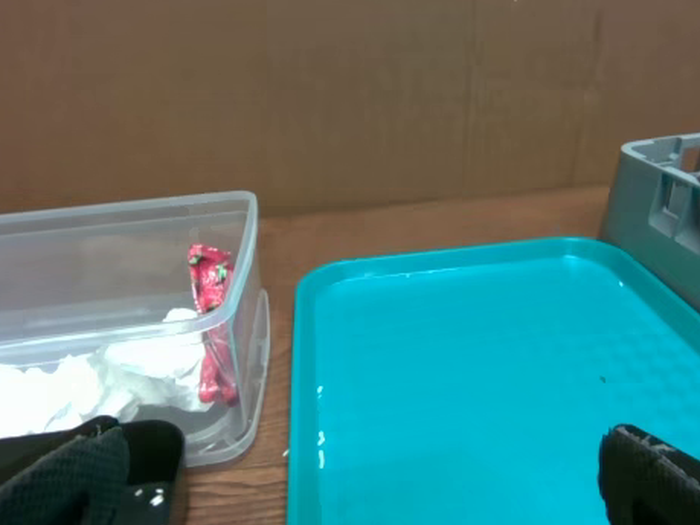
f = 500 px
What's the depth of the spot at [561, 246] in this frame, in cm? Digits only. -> 47.7
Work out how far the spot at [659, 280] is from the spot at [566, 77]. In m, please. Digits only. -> 0.274
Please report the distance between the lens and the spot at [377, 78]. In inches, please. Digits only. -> 21.8
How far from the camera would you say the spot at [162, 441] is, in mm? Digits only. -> 246
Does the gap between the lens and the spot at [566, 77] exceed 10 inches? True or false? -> True.
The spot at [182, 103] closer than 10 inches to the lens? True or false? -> False.
